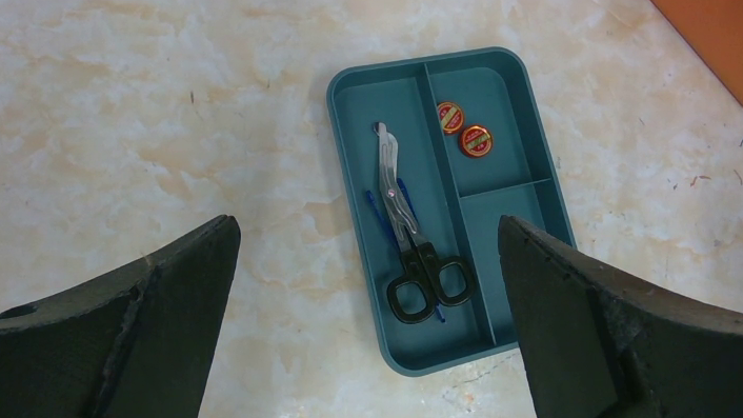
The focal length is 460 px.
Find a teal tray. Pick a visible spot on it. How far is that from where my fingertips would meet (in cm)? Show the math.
Where the fingertips would meet: pixel (366, 228), depth ≈ 14.9 cm
Teal tray: pixel (465, 191), depth ≈ 35.0 cm
Ahead = object depth − fingertip depth = 35.0 − 14.9 = 20.1 cm
Right of the fingertips ≈ 7.6 cm
Down from the fingertips ≈ -0.3 cm
Total distance = √(ahead² + right² + down²) = √(20.1² + 7.6² + (-0.3)²) = 21.5 cm
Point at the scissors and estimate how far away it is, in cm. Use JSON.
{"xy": [422, 263], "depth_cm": 31.9}
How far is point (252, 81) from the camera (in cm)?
34.1
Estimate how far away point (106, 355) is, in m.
0.075
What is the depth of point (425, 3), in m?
0.376
